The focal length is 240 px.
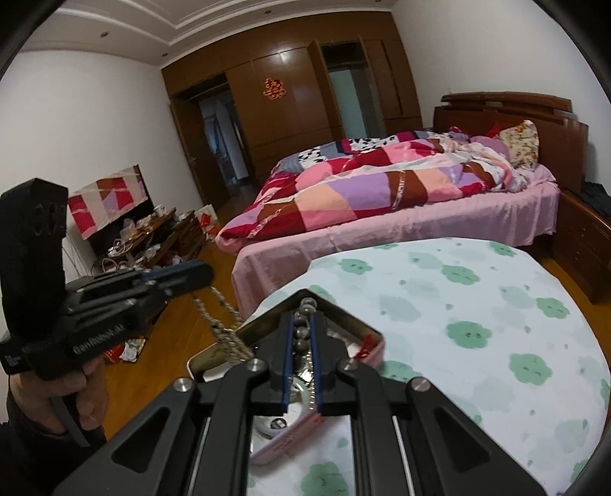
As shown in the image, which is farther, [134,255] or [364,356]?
[134,255]

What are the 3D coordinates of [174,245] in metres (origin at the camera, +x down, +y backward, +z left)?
(-0.134, -1.922, 1.130)

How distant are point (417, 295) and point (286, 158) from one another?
195.1cm

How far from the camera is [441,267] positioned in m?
0.347

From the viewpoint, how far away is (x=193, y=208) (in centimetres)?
291.4

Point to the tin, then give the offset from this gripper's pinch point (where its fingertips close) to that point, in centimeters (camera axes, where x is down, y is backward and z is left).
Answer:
[376, 343], offset (5.8, -11.5, -8.8)

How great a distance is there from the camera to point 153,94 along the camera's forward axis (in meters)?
2.041

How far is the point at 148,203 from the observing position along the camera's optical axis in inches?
72.71

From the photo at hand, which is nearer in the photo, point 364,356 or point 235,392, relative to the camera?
point 235,392

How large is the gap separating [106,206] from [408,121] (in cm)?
377.6

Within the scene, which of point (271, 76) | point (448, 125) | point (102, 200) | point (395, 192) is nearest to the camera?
point (395, 192)

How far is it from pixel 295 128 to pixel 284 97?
486mm

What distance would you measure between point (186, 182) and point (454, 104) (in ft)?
11.428

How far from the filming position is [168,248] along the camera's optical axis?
1.784 metres

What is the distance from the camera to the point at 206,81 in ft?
8.121

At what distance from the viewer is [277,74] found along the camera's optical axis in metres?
2.427

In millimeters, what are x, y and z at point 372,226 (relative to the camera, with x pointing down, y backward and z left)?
(-135, -878, -292)

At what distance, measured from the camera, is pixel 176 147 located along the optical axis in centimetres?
262.5

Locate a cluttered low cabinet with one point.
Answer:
(152, 237)
